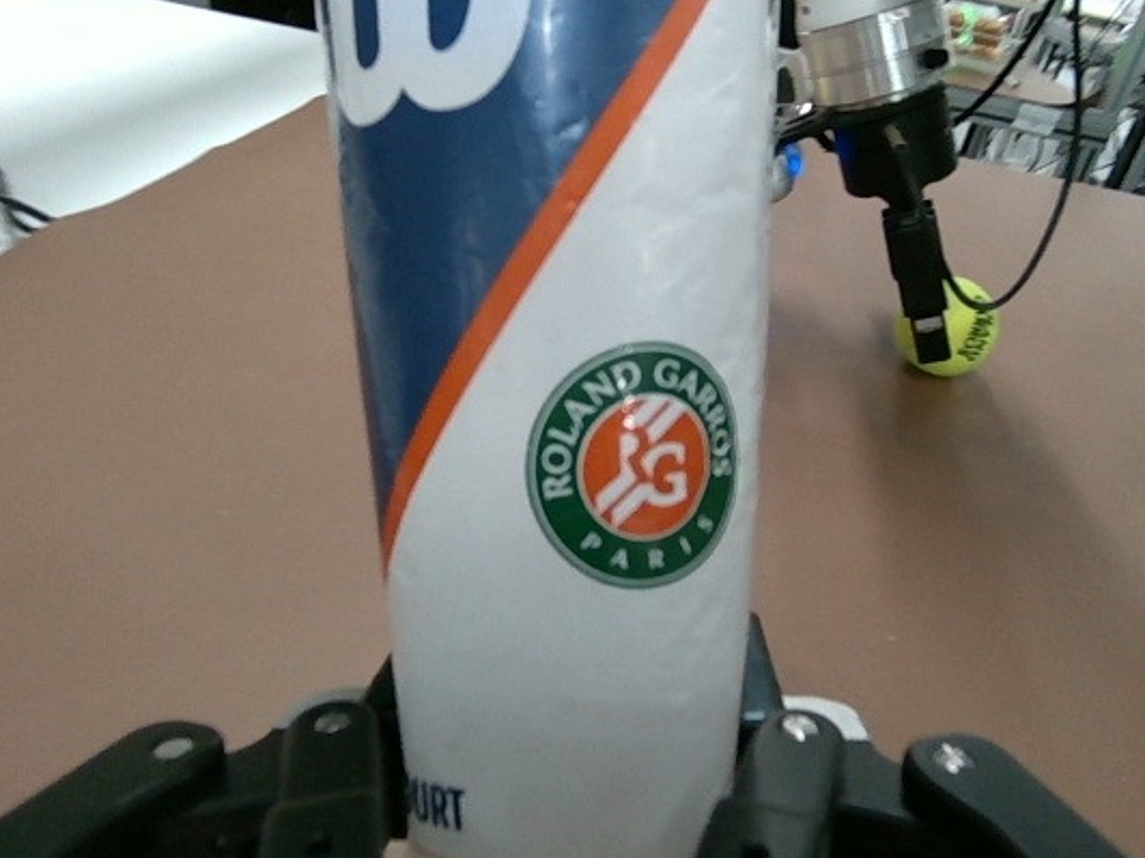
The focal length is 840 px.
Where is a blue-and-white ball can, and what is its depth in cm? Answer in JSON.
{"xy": [569, 383], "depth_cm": 10.4}
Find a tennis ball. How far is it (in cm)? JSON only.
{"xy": [954, 330], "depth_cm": 55.5}
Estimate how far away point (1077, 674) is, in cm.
37.1
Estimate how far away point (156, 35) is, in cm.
100.9
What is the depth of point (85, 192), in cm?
61.2
